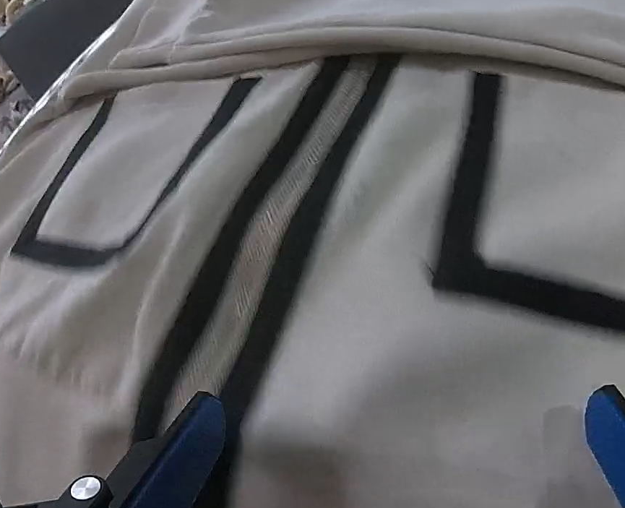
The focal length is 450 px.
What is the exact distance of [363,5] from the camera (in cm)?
22.3

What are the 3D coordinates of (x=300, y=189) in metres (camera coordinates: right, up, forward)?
(-0.005, 0.024, 0.169)

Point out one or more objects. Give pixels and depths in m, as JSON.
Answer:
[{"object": "black-outlined pockets", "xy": [593, 229], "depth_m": 0.126}, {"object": "zipper", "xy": [275, 200], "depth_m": 0.168}]

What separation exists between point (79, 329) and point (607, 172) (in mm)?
214

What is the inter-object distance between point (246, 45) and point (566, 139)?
17.1 cm

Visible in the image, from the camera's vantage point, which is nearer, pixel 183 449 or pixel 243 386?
pixel 183 449

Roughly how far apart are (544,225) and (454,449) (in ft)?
0.258

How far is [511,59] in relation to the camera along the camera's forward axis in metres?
0.182

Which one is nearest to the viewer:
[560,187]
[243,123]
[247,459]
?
[247,459]

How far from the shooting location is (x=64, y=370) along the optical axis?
158 mm

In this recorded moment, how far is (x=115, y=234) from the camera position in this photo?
0.187m

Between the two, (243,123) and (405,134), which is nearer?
(405,134)

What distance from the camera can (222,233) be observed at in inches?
6.42

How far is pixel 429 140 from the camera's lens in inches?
6.61

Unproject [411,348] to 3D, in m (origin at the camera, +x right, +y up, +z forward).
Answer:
(0.028, -0.027, 0.122)

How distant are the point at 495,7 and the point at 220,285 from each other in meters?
0.186

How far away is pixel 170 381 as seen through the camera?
0.136m

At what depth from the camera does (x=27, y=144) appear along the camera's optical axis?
0.886 ft
